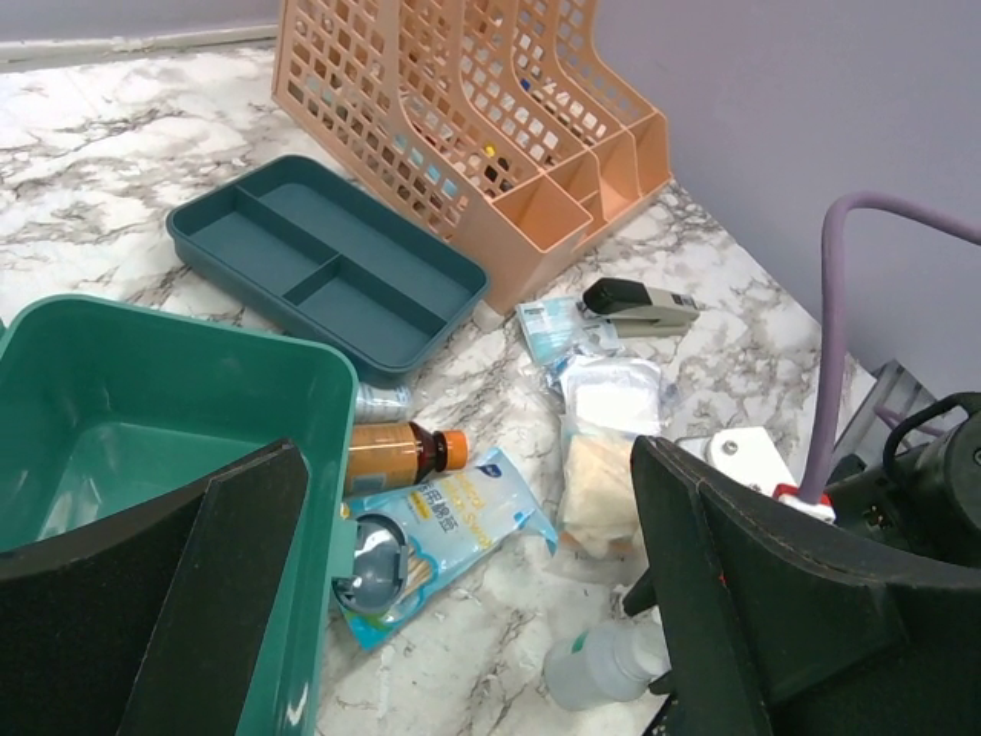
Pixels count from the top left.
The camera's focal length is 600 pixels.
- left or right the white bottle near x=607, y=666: right
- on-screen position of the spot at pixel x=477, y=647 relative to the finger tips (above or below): below
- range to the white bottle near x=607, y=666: 34.6 cm
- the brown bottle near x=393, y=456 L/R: left
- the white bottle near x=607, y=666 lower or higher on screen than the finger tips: lower
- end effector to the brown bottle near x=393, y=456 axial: 13.1 cm
